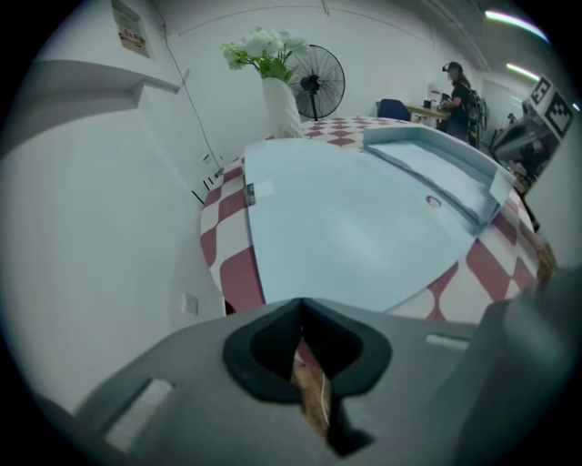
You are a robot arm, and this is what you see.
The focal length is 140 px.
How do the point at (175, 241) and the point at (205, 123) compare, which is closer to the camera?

the point at (175, 241)

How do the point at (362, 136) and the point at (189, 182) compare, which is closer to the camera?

the point at (362, 136)

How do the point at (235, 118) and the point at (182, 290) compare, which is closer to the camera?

the point at (182, 290)

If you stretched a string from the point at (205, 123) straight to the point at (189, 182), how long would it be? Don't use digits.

seventy-eight centimetres

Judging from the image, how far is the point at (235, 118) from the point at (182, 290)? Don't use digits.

one hundred sixty-one centimetres

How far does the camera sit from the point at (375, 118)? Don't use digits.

fifty-five centimetres

